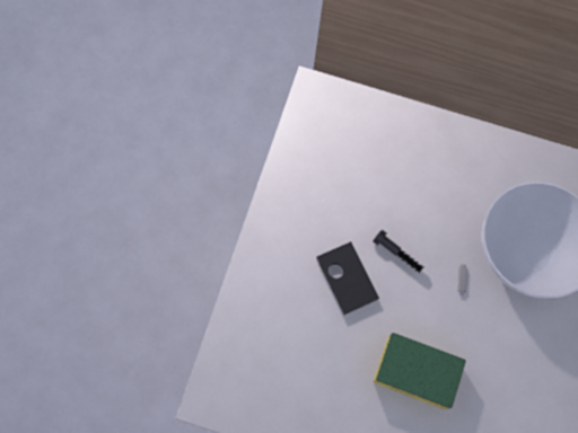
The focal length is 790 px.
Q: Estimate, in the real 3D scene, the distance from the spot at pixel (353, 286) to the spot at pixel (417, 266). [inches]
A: 3.9
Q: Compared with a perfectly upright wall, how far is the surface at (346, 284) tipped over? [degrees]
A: 90
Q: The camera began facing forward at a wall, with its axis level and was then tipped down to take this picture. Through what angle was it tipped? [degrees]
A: 72
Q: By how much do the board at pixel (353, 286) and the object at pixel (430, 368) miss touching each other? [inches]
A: 2.2
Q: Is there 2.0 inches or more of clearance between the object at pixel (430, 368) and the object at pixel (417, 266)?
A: yes
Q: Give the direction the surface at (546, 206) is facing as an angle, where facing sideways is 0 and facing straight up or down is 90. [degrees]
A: 35
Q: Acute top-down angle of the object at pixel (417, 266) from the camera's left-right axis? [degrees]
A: 40
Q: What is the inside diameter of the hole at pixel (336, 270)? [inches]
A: 0.9
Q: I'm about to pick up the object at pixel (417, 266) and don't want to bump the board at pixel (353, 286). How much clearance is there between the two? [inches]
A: 1.1
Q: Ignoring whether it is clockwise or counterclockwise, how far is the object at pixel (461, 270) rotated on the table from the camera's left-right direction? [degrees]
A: 84
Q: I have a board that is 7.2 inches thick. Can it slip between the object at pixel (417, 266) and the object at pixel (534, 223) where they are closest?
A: no
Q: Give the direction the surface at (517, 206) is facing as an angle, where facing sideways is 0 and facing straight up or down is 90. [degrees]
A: 38
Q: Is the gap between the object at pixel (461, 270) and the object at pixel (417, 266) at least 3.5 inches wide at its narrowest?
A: no
